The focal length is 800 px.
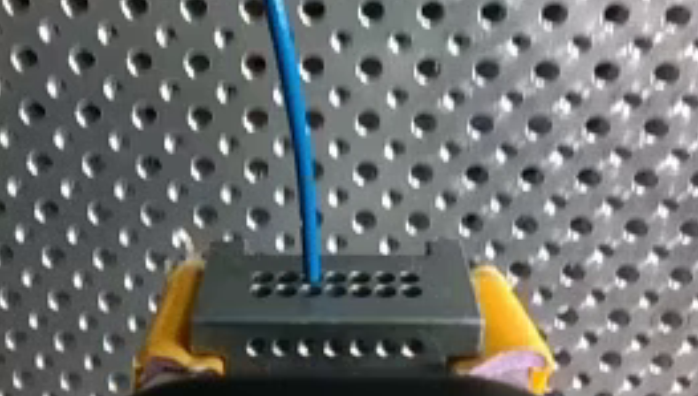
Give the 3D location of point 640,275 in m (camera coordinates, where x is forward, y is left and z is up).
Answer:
(0.310, -0.111, -0.029)

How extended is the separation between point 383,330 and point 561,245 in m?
0.209

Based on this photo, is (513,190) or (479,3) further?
(513,190)

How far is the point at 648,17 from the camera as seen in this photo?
267 mm

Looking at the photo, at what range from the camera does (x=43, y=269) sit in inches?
12.29

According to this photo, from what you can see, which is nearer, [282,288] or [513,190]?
[282,288]

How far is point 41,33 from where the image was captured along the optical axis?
0.892 feet

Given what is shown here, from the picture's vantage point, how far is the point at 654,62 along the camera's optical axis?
274 millimetres

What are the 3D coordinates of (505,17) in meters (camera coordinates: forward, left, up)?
(0.268, -0.052, 0.061)

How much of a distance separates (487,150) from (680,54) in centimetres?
7.1

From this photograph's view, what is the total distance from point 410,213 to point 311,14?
0.270 feet

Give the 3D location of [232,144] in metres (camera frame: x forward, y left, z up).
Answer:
(0.292, 0.043, 0.020)

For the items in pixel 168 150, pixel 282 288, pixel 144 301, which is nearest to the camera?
pixel 282 288

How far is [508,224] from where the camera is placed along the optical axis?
11.86 inches

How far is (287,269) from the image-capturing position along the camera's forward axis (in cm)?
11.9

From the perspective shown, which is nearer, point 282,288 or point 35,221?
point 282,288

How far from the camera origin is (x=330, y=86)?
0.278 m

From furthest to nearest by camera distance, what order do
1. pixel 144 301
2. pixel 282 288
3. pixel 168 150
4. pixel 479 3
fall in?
pixel 144 301 > pixel 168 150 > pixel 479 3 > pixel 282 288

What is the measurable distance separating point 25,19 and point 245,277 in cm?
19.3

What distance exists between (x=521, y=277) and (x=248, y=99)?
12.6 centimetres

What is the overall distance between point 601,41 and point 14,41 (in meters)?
0.200

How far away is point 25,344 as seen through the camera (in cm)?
32.9

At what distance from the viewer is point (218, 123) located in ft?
0.935
